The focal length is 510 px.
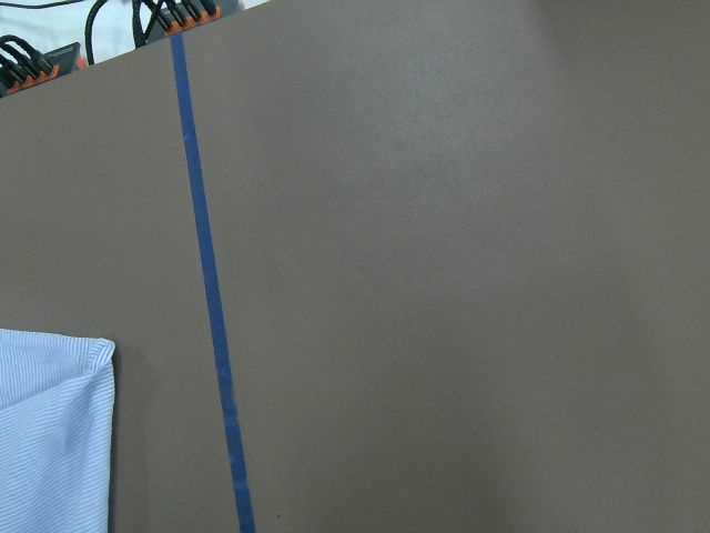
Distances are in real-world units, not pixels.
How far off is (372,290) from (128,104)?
0.237 metres

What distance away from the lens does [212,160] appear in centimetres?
36.3

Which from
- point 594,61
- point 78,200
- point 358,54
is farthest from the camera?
point 78,200

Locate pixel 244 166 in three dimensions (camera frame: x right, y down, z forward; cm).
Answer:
(-7.8, -6.9, 35.7)

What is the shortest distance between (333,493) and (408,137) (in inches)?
8.93

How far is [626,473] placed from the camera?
27.5cm

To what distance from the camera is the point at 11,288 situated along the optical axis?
0.380 meters

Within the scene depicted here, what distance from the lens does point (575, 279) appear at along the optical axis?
0.299 m

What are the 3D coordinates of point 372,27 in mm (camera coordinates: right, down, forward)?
(11, -165, 356)

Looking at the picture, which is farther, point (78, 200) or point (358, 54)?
point (78, 200)

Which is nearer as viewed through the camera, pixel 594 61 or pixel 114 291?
pixel 594 61

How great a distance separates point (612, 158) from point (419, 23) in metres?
0.155

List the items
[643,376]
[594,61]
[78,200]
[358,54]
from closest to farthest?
[643,376] → [594,61] → [358,54] → [78,200]

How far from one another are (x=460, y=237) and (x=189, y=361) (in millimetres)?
194

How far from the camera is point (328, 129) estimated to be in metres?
0.349

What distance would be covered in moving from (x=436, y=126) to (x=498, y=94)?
1.71 inches

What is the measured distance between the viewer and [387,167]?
0.335m

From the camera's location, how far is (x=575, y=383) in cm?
28.9

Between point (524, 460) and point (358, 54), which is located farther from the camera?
point (358, 54)

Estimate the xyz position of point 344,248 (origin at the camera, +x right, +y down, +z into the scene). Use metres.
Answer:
(-0.008, -0.011, 0.331)

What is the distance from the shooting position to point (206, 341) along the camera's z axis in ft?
1.113

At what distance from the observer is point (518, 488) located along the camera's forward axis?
0.285m

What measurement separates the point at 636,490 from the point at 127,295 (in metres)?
0.336
